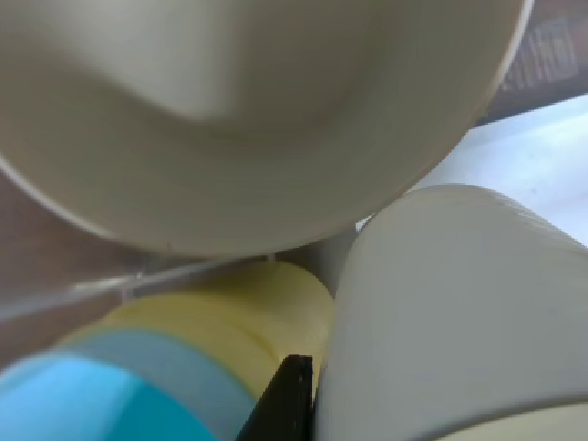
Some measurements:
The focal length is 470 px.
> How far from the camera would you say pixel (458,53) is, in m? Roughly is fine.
0.14 metres
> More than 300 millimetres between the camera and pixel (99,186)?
no
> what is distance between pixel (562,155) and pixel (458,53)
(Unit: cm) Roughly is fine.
10 centimetres
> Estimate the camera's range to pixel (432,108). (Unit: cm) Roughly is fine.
14 centimetres
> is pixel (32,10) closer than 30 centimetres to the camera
yes
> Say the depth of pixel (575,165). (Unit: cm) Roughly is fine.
20 centimetres
